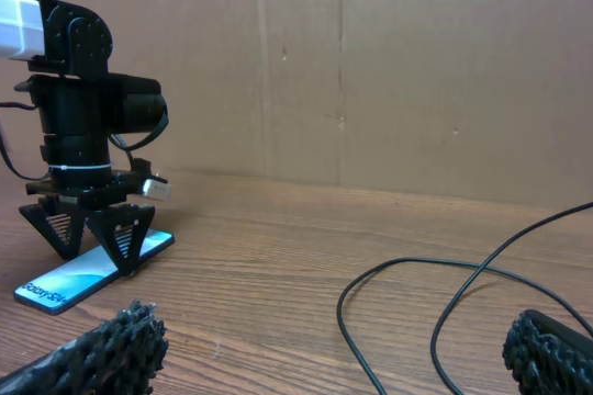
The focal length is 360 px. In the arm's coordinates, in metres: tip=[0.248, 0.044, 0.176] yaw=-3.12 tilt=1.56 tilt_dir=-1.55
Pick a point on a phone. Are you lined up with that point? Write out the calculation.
Phone: at (63, 286)
Going straight down, the gripper lands: below the image
Offset right in the image ≈ -0.303 m
Offset up in the image ≈ 0.232 m
Image right, in the arm's axes = (cos(yaw), sin(yaw)) = (cos(-3.12), sin(-3.12)) = (-1.000, -0.022)
Image up, in the arm's axes = (-sin(yaw), cos(yaw)) = (0.022, -1.000)
Move = offset right · image right + offset up · image up = -0.303 · (-1.000, -0.022) + 0.232 · (0.022, -1.000) = (0.308, -0.225) m
Target = tip + move = (0.248, 0.044) + (0.308, -0.225) = (0.556, -0.181) m
Distance to move = √(0.308² + (-0.225)²) = 0.381 m
Lined up (within 0.02 m)? 0.381 ≥ 0.02, so no
